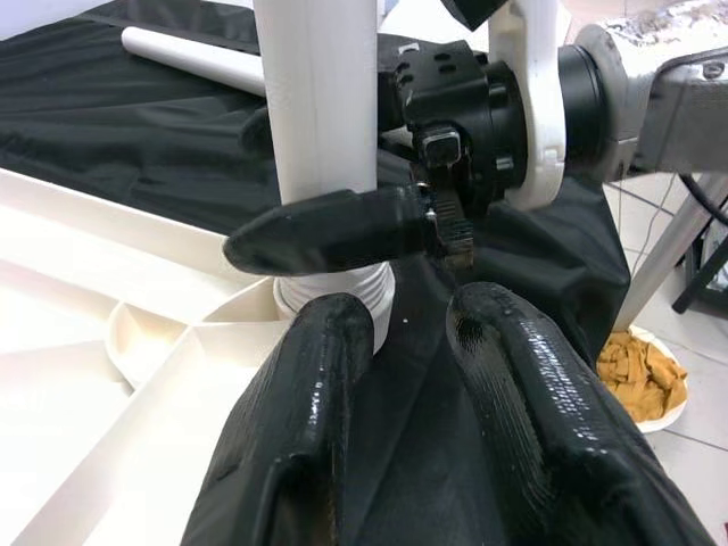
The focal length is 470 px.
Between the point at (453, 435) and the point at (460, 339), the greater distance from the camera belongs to the point at (453, 435).
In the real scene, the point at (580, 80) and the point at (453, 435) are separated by 15 cm, point to point.
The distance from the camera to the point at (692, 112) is 15 cm.
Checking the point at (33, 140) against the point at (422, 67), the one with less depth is the point at (422, 67).
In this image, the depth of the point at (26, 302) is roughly 27 cm.
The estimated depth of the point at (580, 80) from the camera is 16 cm.
